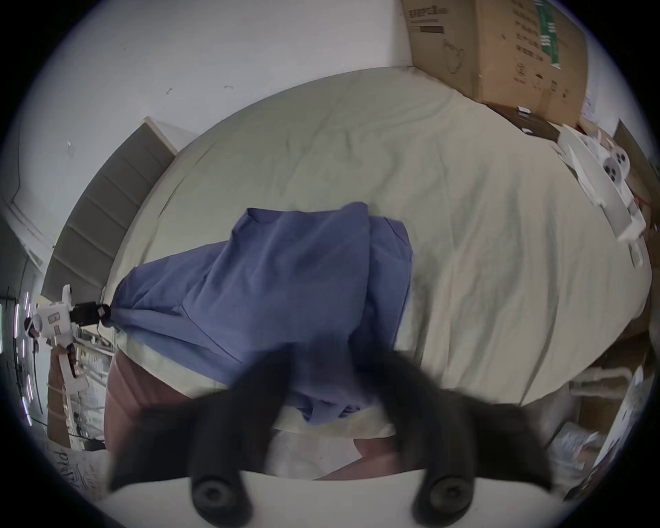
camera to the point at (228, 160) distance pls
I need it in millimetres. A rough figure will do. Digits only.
417
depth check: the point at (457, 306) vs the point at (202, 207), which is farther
point at (202, 207)
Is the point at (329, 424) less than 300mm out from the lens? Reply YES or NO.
YES
